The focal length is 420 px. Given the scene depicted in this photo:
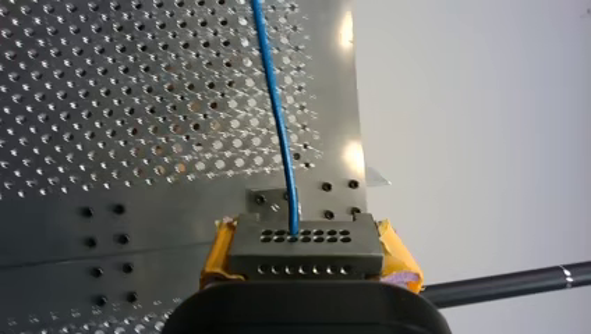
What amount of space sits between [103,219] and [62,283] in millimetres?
76

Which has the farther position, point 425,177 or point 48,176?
point 425,177

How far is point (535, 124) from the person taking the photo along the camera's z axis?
502 mm

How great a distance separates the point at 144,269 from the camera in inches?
16.88

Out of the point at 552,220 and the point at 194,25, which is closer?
the point at 194,25

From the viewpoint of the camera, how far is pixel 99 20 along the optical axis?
1.320ft

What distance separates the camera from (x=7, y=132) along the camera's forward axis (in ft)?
1.311

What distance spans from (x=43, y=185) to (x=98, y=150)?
0.061 m

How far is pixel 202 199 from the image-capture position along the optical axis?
43.1 centimetres

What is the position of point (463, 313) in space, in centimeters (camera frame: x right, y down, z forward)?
(20.4, 16.6, 51.8)

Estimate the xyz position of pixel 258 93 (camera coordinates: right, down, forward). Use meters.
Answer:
(-0.040, -0.087, 0.430)

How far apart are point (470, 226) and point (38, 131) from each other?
0.482 meters

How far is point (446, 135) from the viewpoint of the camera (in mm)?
487

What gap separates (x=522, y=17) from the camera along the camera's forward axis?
480 mm

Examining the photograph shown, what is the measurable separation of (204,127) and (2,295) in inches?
10.14

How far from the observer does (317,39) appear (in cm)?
43.3

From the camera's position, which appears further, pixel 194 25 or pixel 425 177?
pixel 425 177

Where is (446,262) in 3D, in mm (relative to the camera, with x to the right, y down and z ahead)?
(183, 103, 516)

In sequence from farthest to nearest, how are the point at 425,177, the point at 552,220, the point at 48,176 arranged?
the point at 552,220, the point at 425,177, the point at 48,176

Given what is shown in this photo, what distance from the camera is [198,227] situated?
433mm

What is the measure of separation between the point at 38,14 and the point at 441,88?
41.8 cm

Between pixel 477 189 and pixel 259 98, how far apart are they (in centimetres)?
28.2

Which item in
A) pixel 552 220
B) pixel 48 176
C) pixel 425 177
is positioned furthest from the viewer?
pixel 552 220
